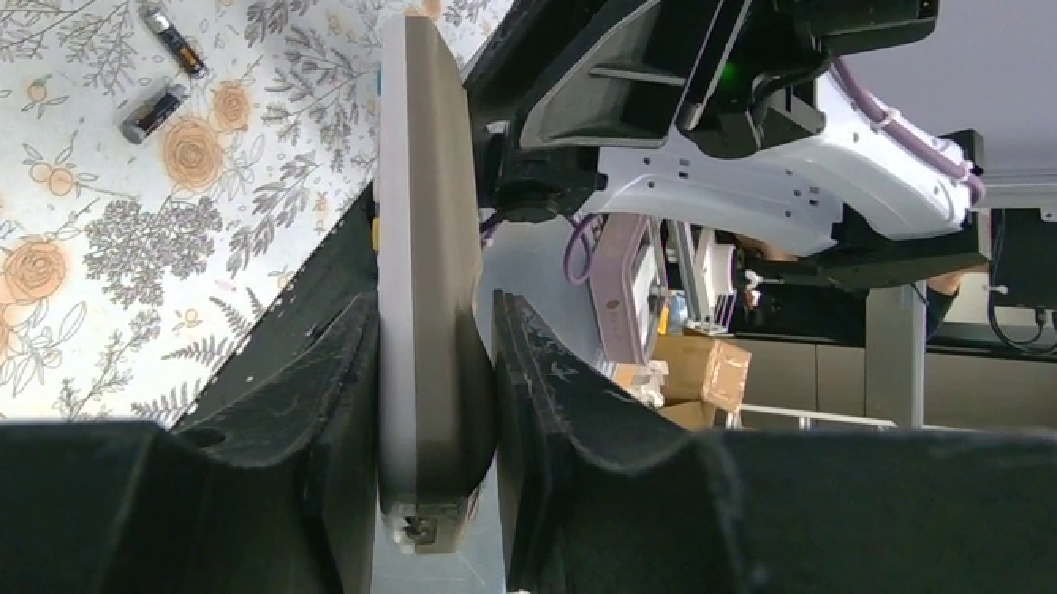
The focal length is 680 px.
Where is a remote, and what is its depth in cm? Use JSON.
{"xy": [426, 151], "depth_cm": 14.8}
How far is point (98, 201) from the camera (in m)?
0.335
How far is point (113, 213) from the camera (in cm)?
34.2
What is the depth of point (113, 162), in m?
0.341
